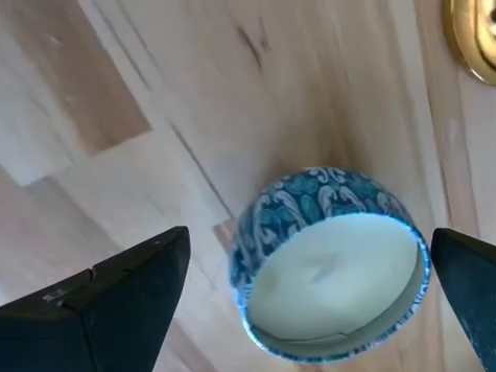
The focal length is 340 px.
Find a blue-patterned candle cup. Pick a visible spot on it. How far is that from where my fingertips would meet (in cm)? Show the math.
Where the fingertips would meet: at (314, 250), depth ≈ 11.0 cm
Blue-patterned candle cup: at (330, 265), depth ≈ 10.2 cm
Ahead = object depth - fingertip depth = 10.2 - 11.0 = -0.8 cm
Right of the fingertips ≈ 0.4 cm
Down from the fingertips ≈ 0.3 cm
Straight-line distance = sqrt(ahead^2 + right^2 + down^2) = sqrt((-0.8)^2 + 0.4^2 + 0.3^2) = 0.9 cm
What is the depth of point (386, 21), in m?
0.101
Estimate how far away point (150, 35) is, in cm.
9.1
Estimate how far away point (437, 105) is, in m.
0.116
